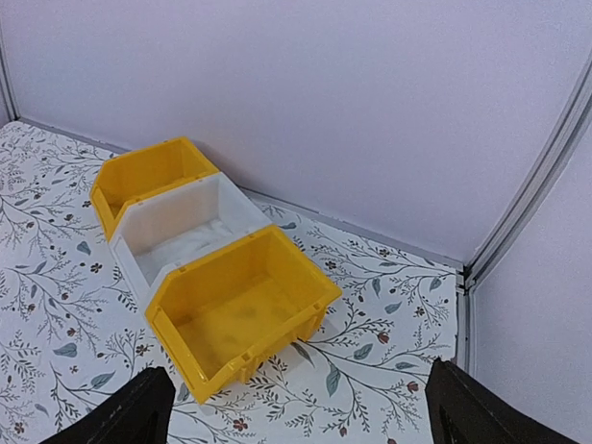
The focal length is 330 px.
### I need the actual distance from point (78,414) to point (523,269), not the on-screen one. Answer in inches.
22.7

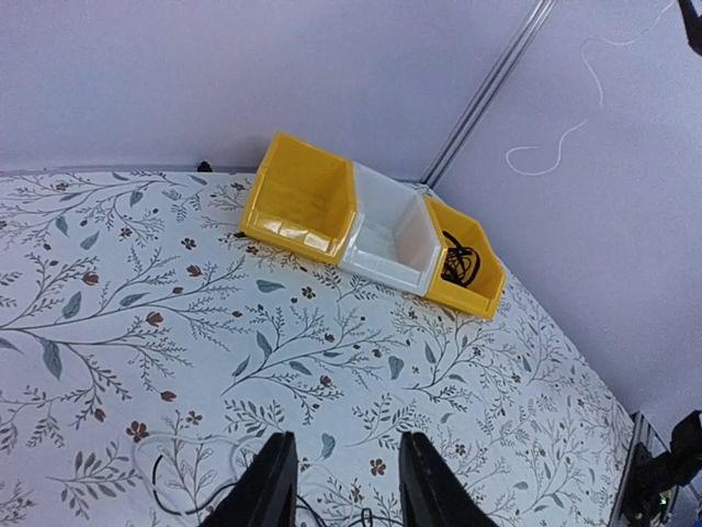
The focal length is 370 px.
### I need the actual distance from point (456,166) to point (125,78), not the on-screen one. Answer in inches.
28.6

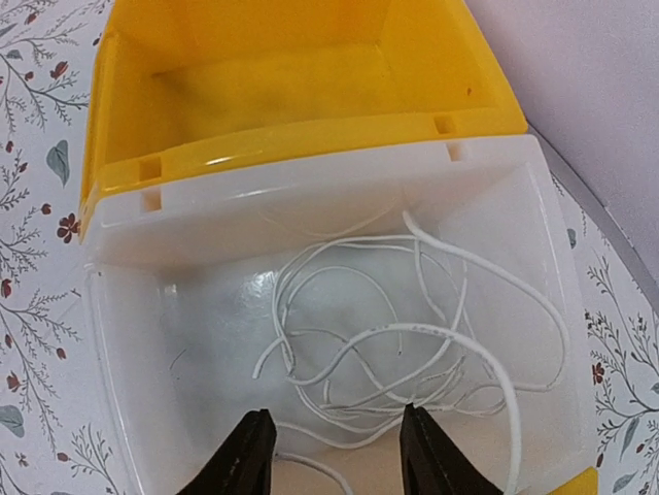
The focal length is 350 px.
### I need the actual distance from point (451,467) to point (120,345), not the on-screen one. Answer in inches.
4.5

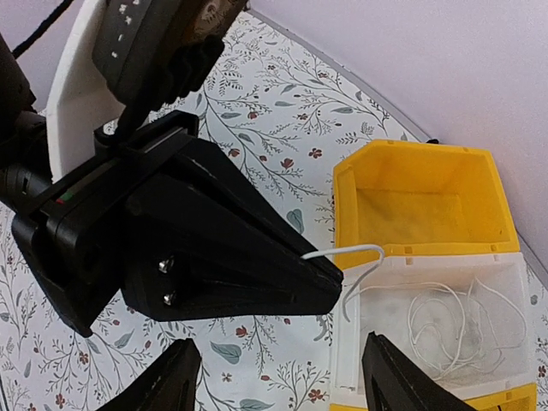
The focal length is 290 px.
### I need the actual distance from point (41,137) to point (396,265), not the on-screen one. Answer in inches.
9.6

